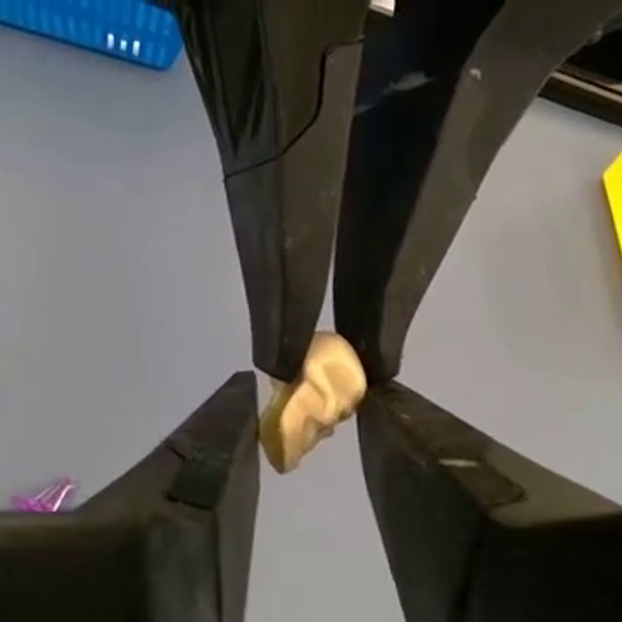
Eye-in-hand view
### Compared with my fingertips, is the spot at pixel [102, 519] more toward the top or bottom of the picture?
Bottom.

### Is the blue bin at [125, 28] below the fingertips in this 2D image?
No.

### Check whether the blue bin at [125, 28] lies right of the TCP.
No.

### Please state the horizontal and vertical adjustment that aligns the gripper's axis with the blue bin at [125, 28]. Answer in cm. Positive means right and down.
[-8.0, -9.2]

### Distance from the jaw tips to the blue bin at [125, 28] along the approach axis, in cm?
23.8

